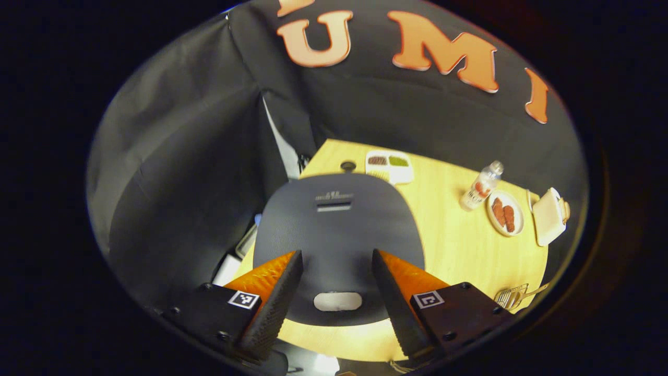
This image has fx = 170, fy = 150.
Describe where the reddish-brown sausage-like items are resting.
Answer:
They are on a white plate on the table.
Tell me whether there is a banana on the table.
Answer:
No, none is visible.
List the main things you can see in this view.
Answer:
Table, bottle, plate of food, divided tray, dark rounded object, gripper fingers, orange letters
Nearer to camera: the wooden table @ 449,245, or the small divided tray @ 389,166?
Answer:
The wooden table
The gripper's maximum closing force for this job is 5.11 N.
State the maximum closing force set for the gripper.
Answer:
5.11 N
